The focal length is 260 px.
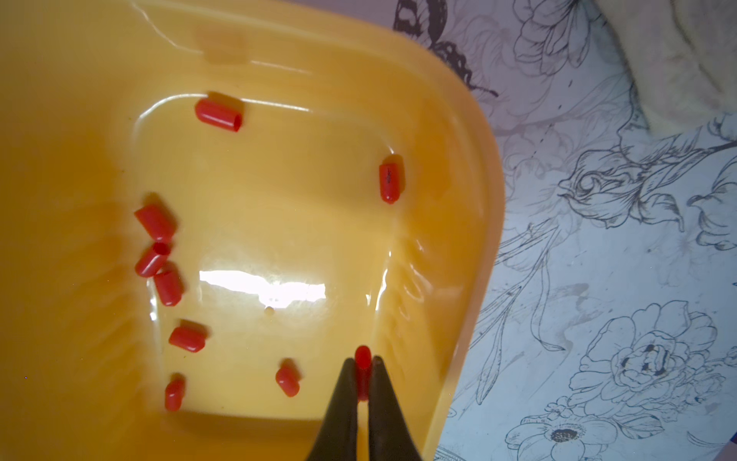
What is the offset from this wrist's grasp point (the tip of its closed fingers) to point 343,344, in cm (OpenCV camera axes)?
(-1.2, 1.9, 7.0)

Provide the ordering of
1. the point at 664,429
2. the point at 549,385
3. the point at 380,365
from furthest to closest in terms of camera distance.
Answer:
the point at 664,429 > the point at 549,385 > the point at 380,365

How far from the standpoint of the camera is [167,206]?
5.15 inches

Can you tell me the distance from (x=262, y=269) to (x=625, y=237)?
0.22 metres

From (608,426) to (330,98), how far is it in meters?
0.32

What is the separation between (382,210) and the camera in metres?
0.14

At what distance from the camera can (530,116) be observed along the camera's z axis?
0.14 metres

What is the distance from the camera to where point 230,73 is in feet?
0.36

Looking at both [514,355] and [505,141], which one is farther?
[514,355]

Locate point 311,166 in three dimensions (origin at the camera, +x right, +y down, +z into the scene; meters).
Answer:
(-0.025, -0.027, 0.130)

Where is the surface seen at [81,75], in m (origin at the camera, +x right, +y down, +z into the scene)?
(-0.099, -0.049, 0.091)

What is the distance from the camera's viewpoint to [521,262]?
0.16 metres

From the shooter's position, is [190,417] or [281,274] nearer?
[281,274]

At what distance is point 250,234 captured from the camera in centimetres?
13.8

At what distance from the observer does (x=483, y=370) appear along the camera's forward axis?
18.8 cm

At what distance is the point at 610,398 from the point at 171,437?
32.8 cm

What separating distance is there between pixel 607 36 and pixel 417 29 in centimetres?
9.5

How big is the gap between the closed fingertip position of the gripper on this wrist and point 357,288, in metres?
0.06

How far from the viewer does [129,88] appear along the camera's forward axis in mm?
107

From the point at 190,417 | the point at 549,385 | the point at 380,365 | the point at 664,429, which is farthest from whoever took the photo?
the point at 664,429

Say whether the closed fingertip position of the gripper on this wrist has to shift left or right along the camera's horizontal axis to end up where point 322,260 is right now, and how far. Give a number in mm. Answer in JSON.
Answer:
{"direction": "left", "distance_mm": 23}

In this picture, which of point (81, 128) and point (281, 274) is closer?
point (81, 128)

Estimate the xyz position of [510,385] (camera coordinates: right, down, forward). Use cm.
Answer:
(11.2, 11.2, 19.5)

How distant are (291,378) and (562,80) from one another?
8.58 inches

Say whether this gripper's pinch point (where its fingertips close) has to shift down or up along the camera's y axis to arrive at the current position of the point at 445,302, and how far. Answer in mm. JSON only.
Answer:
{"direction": "up", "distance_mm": 23}

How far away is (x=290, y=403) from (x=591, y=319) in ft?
0.71

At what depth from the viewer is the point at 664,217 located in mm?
161
